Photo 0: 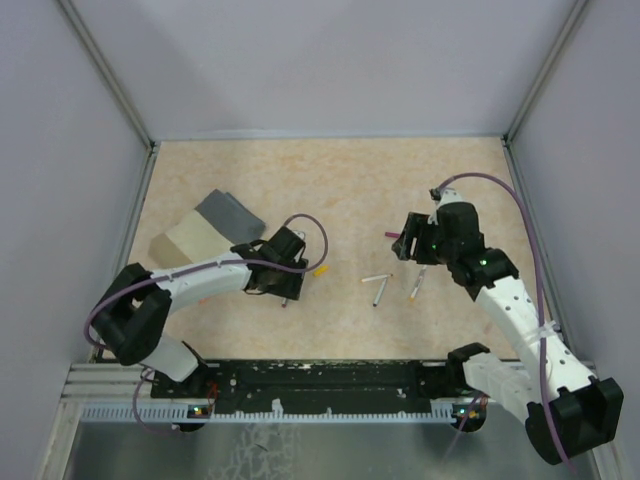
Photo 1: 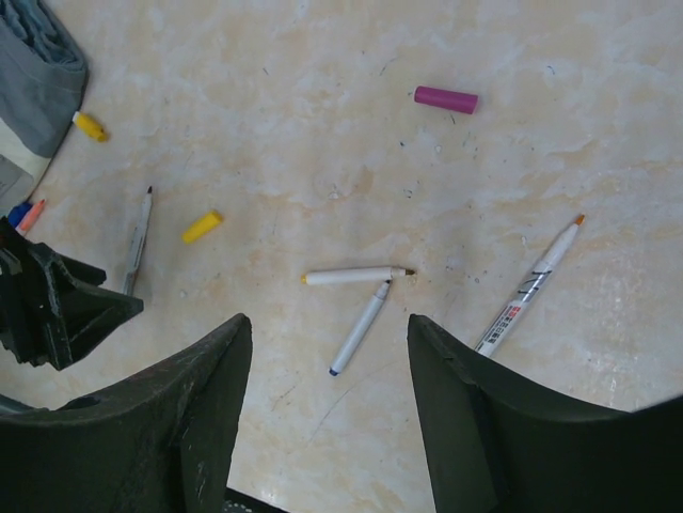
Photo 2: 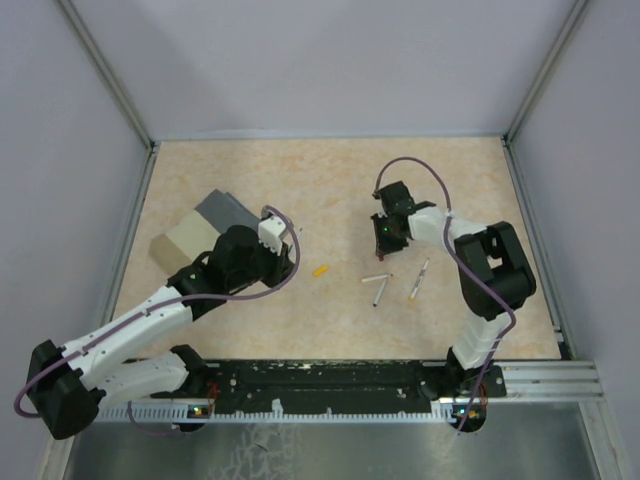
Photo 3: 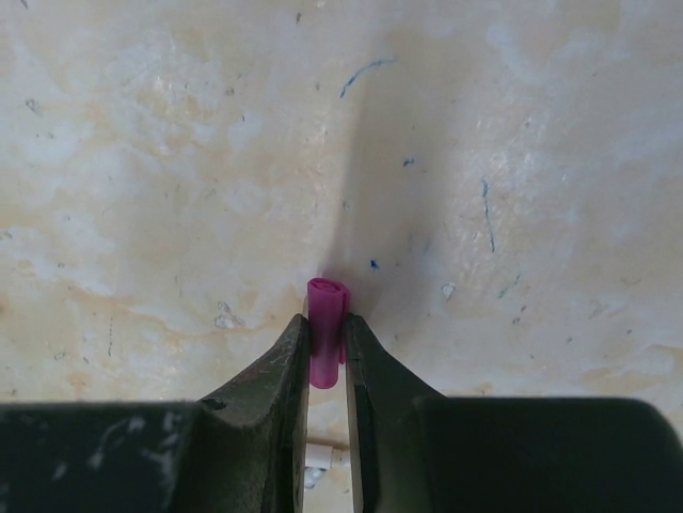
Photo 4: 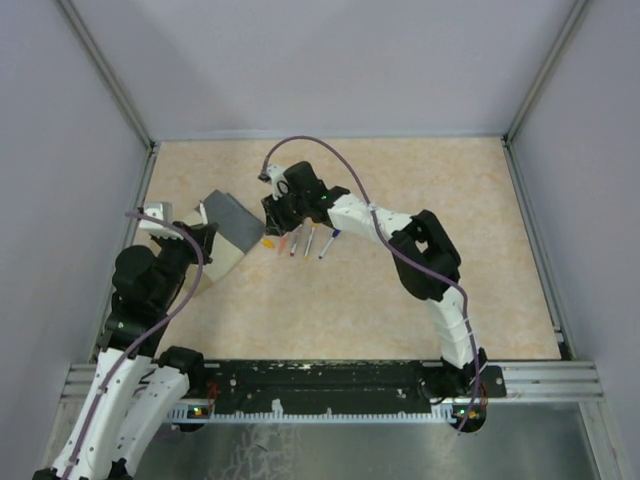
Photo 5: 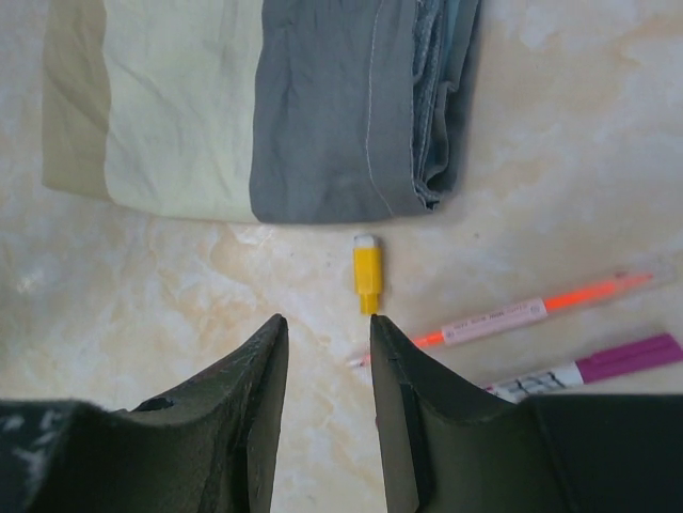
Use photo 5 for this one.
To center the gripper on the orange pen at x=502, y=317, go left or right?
Right.
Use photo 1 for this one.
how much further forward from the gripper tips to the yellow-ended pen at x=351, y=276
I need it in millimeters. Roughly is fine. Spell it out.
One hundred ten millimetres.
